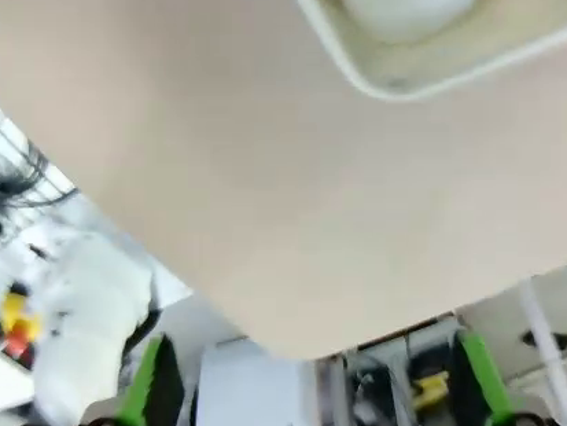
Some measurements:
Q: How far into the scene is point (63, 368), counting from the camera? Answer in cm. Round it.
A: That's 51 centimetres.
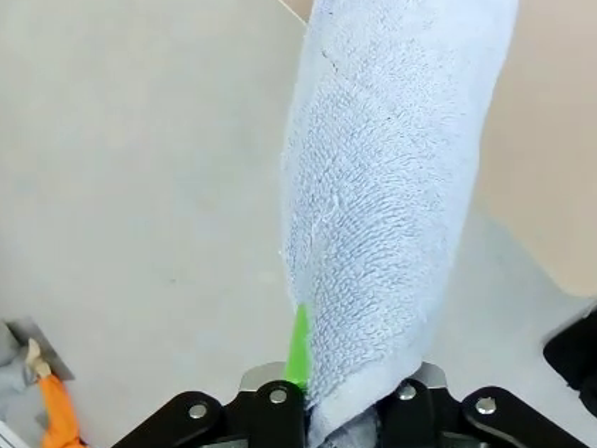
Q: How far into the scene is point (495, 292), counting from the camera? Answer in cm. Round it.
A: That's 154 centimetres.
